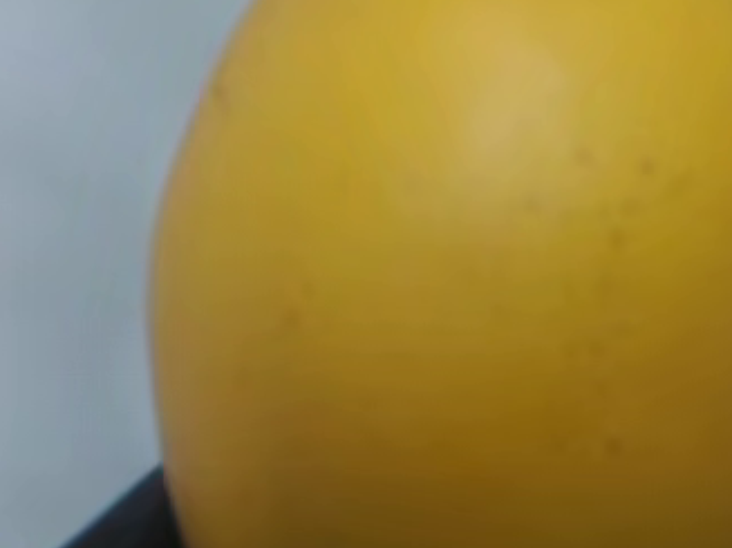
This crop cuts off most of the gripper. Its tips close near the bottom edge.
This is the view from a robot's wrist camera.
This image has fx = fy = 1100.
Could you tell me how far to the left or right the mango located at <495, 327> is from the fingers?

0.2 cm to the left

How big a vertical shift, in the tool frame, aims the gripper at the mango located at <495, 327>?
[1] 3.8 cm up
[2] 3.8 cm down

[1] 3.8 cm up

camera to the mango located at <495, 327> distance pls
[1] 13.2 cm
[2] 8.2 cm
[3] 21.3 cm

[2] 8.2 cm

